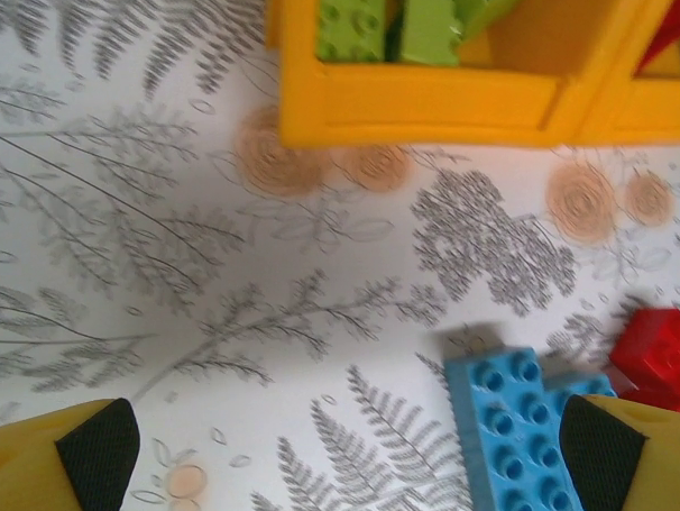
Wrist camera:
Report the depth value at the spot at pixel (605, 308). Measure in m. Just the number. 0.207
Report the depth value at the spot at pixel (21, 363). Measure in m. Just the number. 0.147
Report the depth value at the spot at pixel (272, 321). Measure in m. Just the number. 0.169
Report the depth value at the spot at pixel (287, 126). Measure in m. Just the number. 0.146
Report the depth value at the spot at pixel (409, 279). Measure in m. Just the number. 0.186
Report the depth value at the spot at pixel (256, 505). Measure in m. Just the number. 0.157
